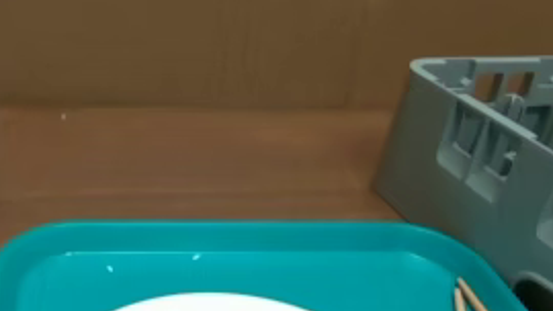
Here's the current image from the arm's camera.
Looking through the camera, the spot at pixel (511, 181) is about 422mm away.
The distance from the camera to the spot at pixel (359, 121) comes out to 662mm.
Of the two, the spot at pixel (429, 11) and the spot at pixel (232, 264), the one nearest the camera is the spot at pixel (232, 264).
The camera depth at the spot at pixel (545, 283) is 395mm.
